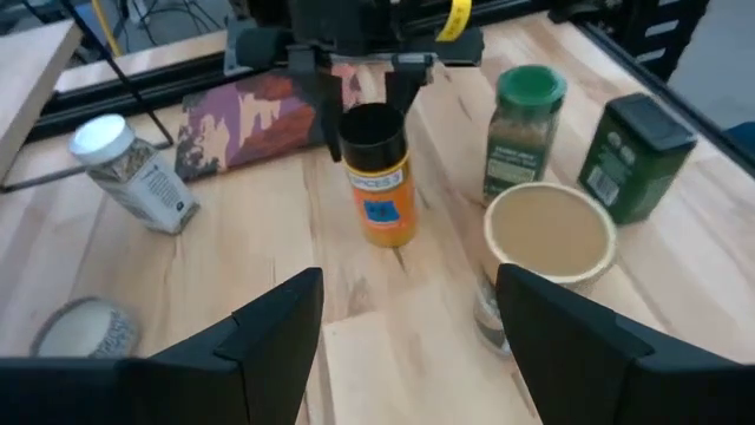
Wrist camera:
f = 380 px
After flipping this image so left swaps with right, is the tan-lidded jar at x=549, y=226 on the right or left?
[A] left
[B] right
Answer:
A
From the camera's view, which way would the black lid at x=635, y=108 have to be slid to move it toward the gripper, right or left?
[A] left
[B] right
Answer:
A
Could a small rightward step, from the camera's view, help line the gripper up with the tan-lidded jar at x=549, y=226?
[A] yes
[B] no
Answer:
A
